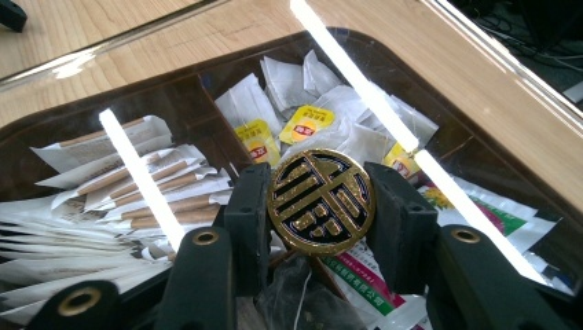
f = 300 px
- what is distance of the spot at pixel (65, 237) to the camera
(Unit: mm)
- The distance between the lens and the spot at pixel (65, 237) is 135mm.
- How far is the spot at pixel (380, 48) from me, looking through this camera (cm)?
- The depth of the spot at pixel (380, 48) is 21.4cm.
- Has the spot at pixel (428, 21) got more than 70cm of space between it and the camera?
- no
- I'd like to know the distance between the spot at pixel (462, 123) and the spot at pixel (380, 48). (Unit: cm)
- Between the spot at pixel (462, 123) and the spot at pixel (380, 48), the distance is 7.7cm.
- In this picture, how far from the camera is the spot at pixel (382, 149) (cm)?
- The spot at pixel (382, 149) lies at roughly 18.7cm from the camera.
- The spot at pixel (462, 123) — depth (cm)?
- In this image, the depth of the spot at pixel (462, 123) is roughly 18.5cm.
